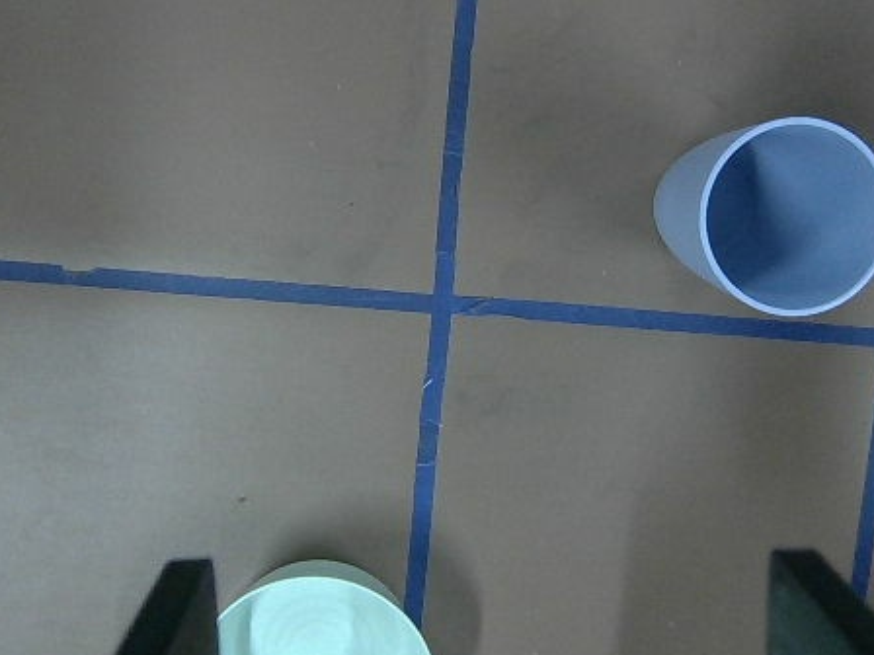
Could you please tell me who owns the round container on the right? I'm sorry, but I can't tell from the photo who owns it.
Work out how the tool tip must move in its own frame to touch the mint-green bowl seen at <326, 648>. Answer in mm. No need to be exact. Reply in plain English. Roughly 61 millimetres left, 182 millimetres down and 290 millimetres forward.
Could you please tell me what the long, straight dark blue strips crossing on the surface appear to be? Strips of tape
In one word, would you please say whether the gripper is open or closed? Open
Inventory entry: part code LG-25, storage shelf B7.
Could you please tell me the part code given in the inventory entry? The part code is LG-25.
